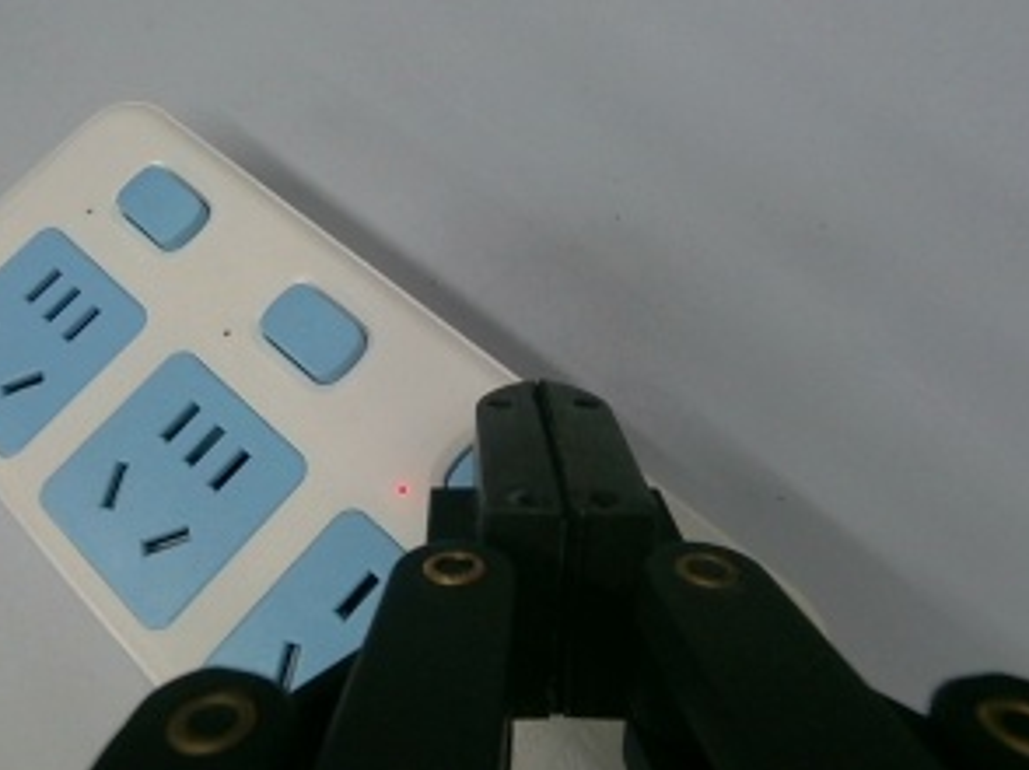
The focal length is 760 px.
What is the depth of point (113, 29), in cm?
20.0
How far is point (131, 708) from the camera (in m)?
0.137
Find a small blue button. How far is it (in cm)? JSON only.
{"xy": [313, 327], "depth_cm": 12.2}
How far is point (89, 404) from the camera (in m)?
0.126
